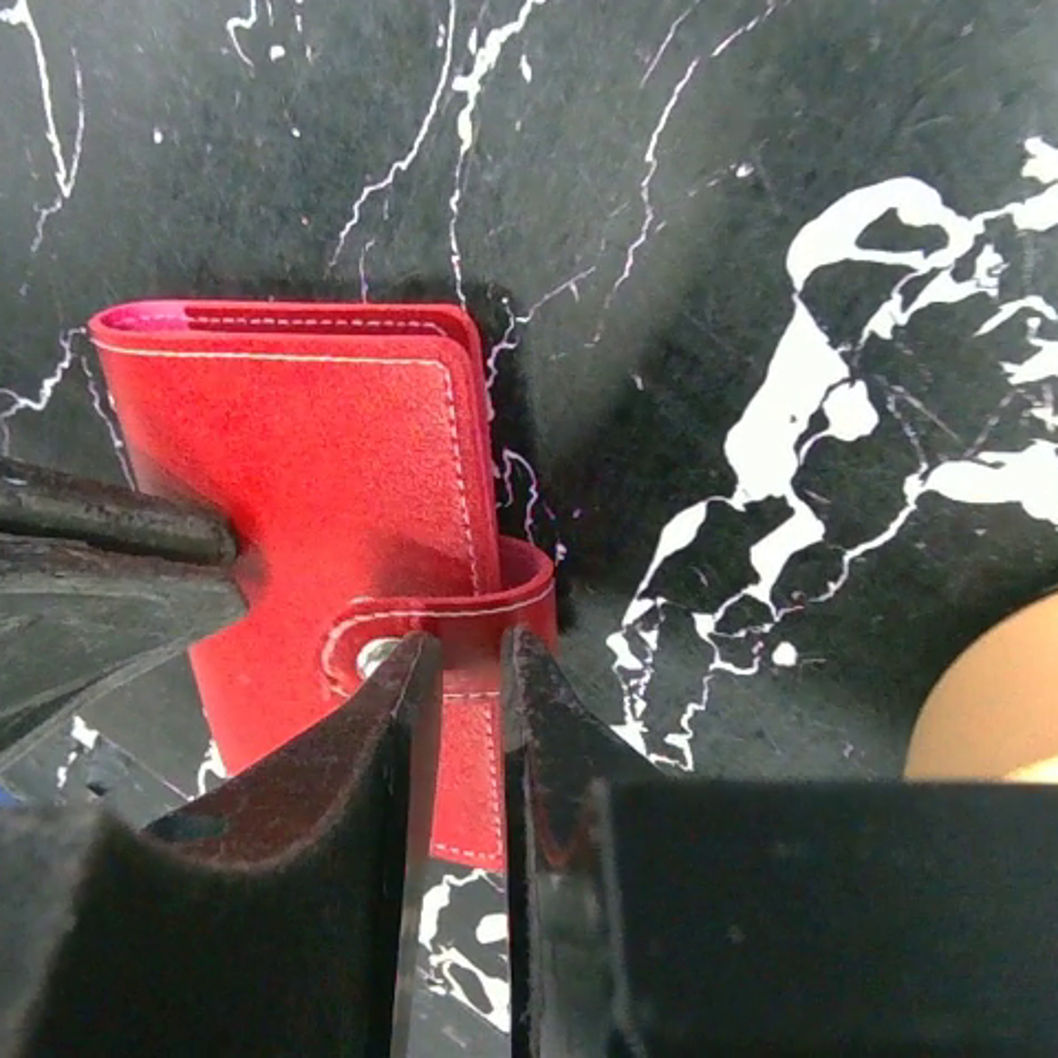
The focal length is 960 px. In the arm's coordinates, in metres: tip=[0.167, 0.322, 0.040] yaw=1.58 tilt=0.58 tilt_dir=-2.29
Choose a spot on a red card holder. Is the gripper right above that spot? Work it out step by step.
Red card holder: at (303, 408)
Spot straight below the gripper: (498, 614)
Gap right in the picture ≈ -0.033 m
Gap up in the picture ≈ 0.032 m
Picture right, in the arm's axes = (cos(yaw), sin(yaw)) = (cos(1.58), sin(1.58)) = (-0.009, 1.000)
Picture up, in the arm's axes = (-sin(yaw), cos(yaw)) = (-1.000, -0.009)
Move = gap right × picture right + gap up × picture up = -0.033 × (-0.009, 1.000) + 0.032 × (-1.000, -0.009) = (-0.032, -0.033) m
Goal = tip + move = (0.167, 0.322) + (-0.032, -0.033) = (0.135, 0.289) m
Distance to move = √((-0.032)² + (-0.033)²) = 0.046 m
Lined up (within 0.02 m)? 0.046 ≥ 0.02, so no
